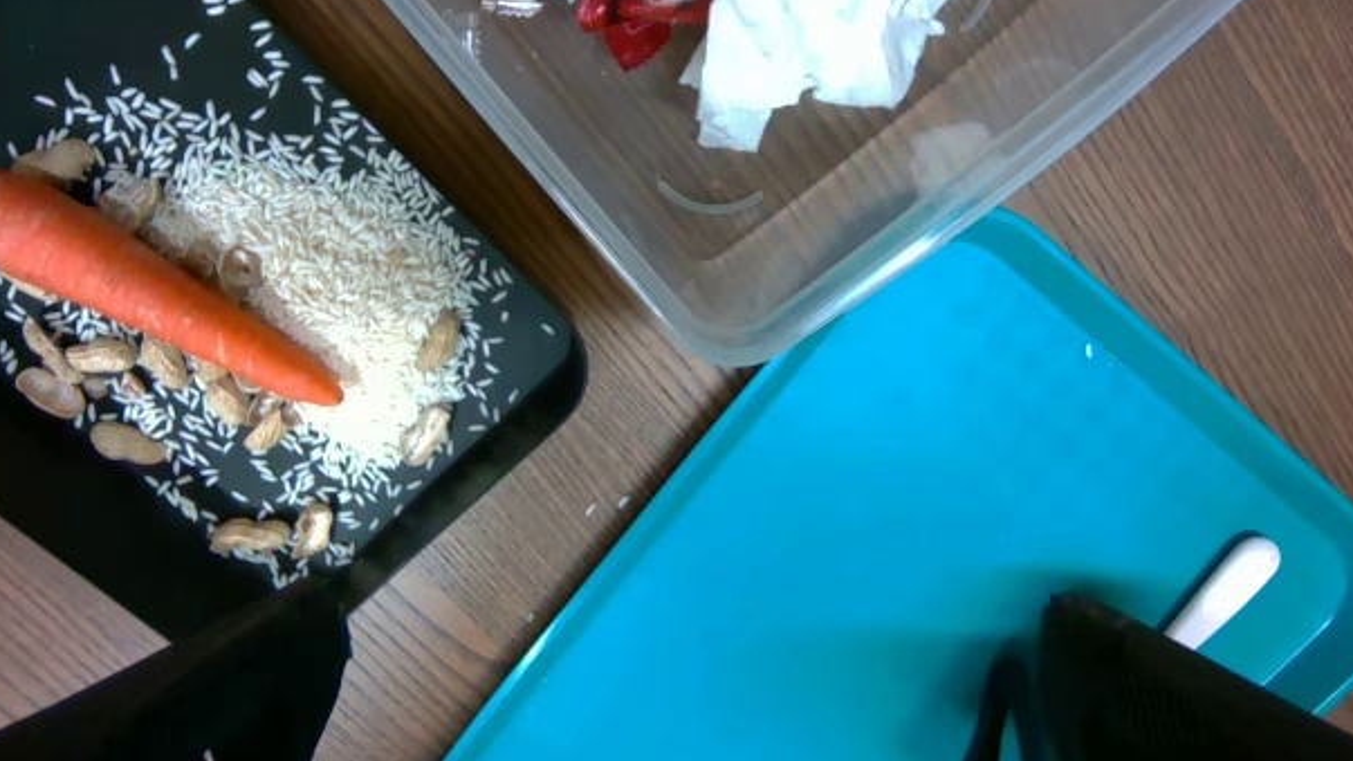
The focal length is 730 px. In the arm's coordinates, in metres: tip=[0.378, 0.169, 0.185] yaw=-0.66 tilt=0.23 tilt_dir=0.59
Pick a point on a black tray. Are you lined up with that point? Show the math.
Black tray: pixel (79, 14)
Where the gripper would land: (657, 330)
Error right in the image ≈ -0.190 m
Error up in the image ≈ 0.107 m
Image right, in the arm's axes = (cos(yaw), sin(yaw)) = (cos(-0.66), sin(-0.66)) = (0.790, -0.613)
Image up, in the arm's axes = (-sin(yaw), cos(yaw)) = (0.613, 0.790)
Move = error right · image right + error up · image up = -0.190 · (0.790, -0.613) + 0.107 · (0.613, 0.790) = (-0.085, 0.201) m
Goal = tip + move = (0.378, 0.169) + (-0.085, 0.201) = (0.293, 0.370) m
Distance to move = √((-0.085)² + 0.201²) = 0.218 m
Lined up (within 0.02 m)? 0.218 ≥ 0.02, so no
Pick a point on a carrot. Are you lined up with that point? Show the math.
Carrot: pixel (45, 239)
Where the gripper would land: (657, 330)
Error right in the image ≈ -0.192 m
Error up in the image ≈ 0.037 m
Image right, in the arm's axes = (cos(yaw), sin(yaw)) = (cos(-0.66), sin(-0.66)) = (0.790, -0.613)
Image up, in the arm's axes = (-sin(yaw), cos(yaw)) = (0.613, 0.790)
Move = error right · image right + error up · image up = -0.192 · (0.790, -0.613) + 0.037 · (0.613, 0.790) = (-0.129, 0.147) m
Goal = tip + move = (0.378, 0.169) + (-0.129, 0.147) = (0.249, 0.316) m
Distance to move = √((-0.129)² + 0.147²) = 0.196 m
Lined up (within 0.02 m)? 0.196 ≥ 0.02, so no
